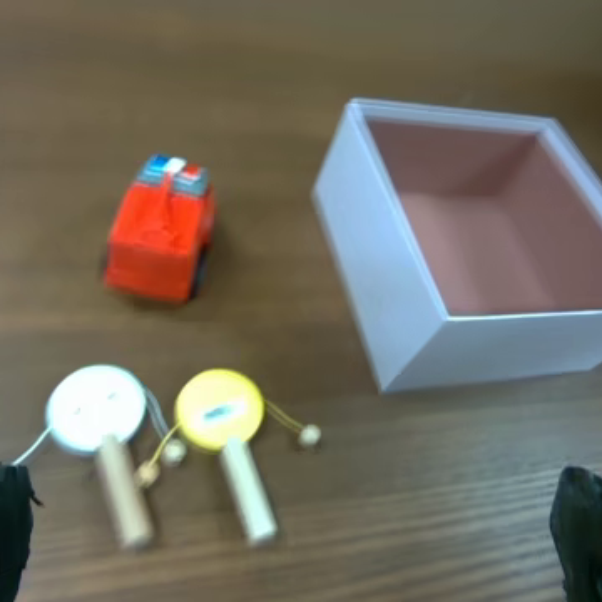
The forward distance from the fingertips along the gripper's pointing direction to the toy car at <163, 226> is 22.2 cm.
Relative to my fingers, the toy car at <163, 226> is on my left.
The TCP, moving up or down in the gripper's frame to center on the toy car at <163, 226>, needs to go 2.4 cm down.
